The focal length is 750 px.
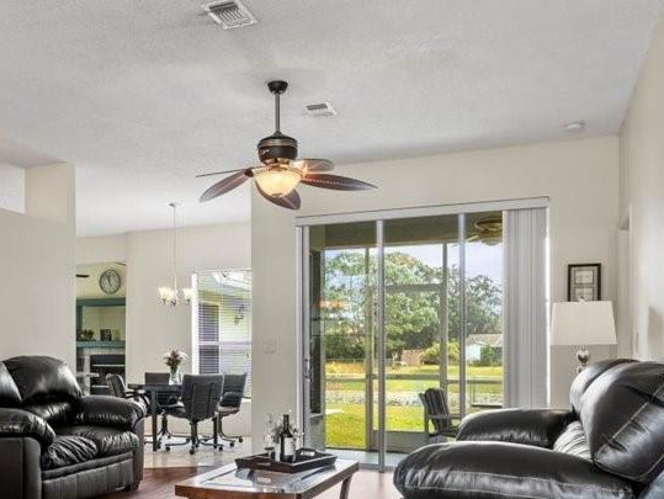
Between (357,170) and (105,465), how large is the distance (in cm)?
396

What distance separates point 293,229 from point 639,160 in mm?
3441

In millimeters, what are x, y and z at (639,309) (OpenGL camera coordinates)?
(1981, -438, -5399)

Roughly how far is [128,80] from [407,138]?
274cm

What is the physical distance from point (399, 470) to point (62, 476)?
301 centimetres

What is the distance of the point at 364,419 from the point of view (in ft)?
25.1

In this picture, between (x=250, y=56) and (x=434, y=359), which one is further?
(x=434, y=359)

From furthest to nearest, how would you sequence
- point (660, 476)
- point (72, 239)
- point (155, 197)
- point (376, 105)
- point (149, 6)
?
point (155, 197), point (72, 239), point (376, 105), point (149, 6), point (660, 476)

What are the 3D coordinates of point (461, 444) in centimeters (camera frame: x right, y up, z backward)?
(47, -74, -289)

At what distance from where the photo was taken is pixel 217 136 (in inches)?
258

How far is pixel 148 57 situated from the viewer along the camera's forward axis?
4.80m

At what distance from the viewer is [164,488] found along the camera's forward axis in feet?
19.8

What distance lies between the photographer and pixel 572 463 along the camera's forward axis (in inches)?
104

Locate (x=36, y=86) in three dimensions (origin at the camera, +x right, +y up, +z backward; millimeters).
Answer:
(-2080, 1130, -5202)

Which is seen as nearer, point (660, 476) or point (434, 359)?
point (660, 476)

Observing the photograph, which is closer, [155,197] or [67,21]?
[67,21]

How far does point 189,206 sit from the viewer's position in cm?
965

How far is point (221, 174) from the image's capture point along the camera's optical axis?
297 inches

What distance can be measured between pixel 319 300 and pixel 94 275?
545 cm

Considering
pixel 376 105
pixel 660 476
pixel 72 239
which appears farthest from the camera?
pixel 72 239

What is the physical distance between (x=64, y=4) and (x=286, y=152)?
165 cm

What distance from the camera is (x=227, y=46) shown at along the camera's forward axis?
4716 mm

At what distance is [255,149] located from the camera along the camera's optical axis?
7.11 meters
